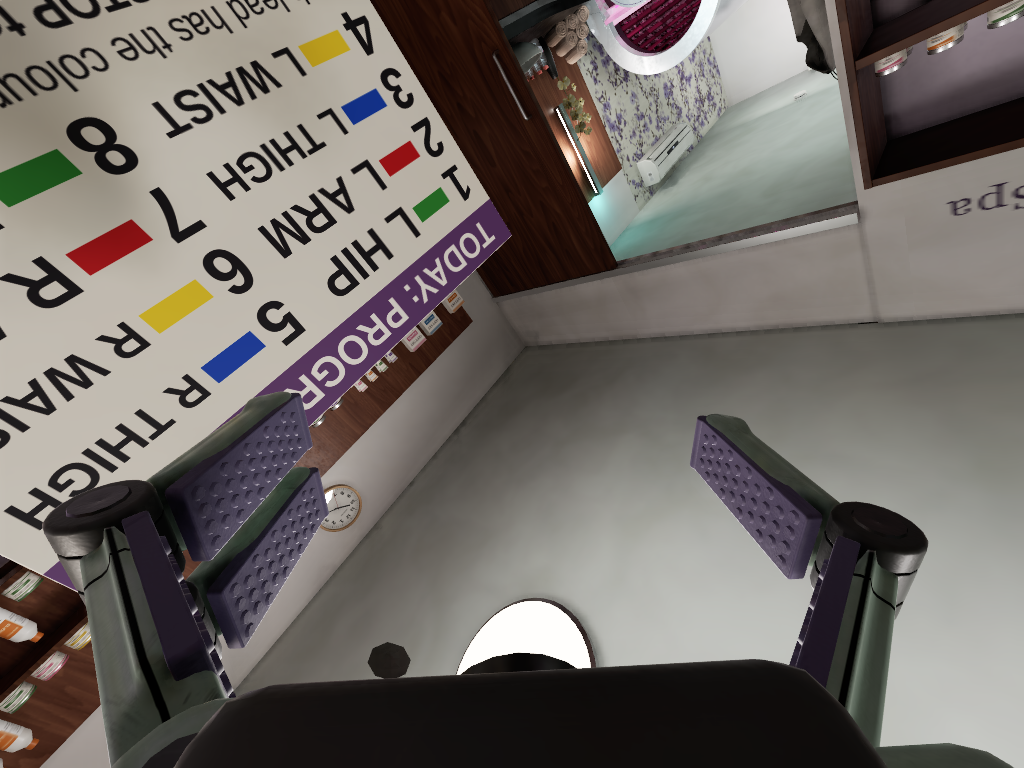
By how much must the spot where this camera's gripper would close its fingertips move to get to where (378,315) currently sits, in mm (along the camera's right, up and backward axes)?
(-94, 70, -162)

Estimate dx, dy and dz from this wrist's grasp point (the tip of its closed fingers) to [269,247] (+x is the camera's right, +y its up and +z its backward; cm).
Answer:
(-14.6, 10.4, -11.8)

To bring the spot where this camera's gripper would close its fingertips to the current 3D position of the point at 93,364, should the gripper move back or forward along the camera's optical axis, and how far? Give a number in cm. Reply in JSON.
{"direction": "forward", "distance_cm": 7.3}

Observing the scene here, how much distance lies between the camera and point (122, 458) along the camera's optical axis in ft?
0.693

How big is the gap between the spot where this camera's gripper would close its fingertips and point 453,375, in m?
3.127

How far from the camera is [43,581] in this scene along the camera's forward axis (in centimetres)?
188.7

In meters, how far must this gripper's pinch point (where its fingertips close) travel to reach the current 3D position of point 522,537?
2.027

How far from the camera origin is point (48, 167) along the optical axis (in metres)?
0.193

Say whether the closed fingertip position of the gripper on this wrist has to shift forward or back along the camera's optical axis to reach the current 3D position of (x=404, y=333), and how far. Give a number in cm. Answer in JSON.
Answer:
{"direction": "forward", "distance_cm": 17.4}

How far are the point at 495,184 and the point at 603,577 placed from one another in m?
2.215

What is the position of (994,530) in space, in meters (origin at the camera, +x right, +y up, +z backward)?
(1.308, -0.397, -1.107)

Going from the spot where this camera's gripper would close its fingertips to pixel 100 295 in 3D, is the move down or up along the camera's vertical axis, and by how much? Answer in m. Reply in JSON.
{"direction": "up", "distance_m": 0.065}

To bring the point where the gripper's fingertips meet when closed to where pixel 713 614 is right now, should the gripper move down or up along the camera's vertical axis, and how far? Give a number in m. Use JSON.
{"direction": "down", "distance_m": 0.727}

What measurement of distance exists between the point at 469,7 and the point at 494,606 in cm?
268.3

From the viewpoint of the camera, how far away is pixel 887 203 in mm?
1494

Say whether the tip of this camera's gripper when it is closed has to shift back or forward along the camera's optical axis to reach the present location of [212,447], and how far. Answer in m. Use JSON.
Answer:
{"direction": "back", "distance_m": 0.041}

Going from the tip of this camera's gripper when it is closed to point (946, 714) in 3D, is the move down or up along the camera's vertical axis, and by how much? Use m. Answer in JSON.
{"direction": "down", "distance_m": 0.729}

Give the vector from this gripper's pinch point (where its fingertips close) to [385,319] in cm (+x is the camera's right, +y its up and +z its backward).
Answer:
(-9.0, 6.7, -16.5)

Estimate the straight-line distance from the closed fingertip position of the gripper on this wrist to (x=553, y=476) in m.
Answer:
2.156

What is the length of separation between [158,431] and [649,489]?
6.040 ft
